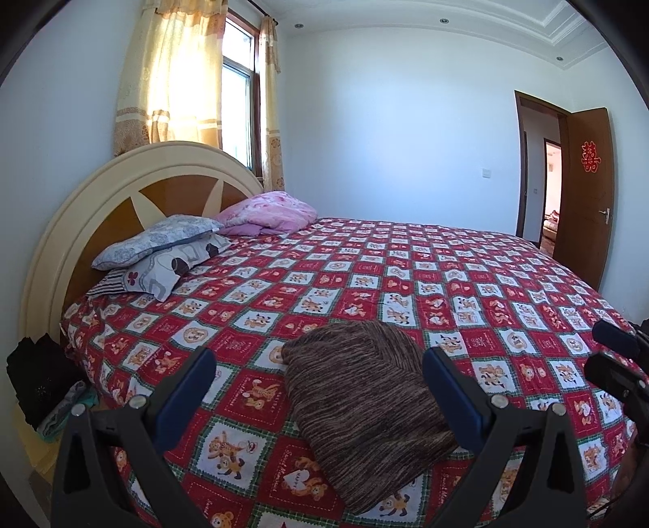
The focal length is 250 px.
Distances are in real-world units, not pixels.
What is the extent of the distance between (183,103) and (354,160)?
1.644m

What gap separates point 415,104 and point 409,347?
244.0cm

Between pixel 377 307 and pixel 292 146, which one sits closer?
pixel 377 307

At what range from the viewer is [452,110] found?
1.733m

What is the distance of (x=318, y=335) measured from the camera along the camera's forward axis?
34.6cm

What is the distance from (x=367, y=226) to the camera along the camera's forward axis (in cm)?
142.7

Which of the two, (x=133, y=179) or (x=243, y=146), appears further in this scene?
(x=243, y=146)

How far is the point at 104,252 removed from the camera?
1.936 feet

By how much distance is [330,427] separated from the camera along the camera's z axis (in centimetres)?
22.8

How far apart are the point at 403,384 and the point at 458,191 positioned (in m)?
2.341

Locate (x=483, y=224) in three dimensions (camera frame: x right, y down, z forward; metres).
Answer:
(1.656, -0.525, 2.033)

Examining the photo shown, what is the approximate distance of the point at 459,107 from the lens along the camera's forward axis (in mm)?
1699

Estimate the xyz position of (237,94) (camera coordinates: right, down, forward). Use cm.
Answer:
(-62.6, -145.1, 150.5)

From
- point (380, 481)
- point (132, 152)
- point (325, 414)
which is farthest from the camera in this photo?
point (132, 152)

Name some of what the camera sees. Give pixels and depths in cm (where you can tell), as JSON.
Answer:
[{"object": "pink quilt", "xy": [271, 211], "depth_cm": 126.5}, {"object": "red-and-white bear-print bedspread", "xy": [466, 284], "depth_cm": 62.9}, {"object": "thick rectangle", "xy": [365, 410], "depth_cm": 24.7}, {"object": "cream-and-brown arched headboard", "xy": [102, 211]}]

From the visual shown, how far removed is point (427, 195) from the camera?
212.0cm

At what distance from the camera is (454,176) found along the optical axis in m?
1.978

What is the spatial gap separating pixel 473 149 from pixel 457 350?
2.346 m
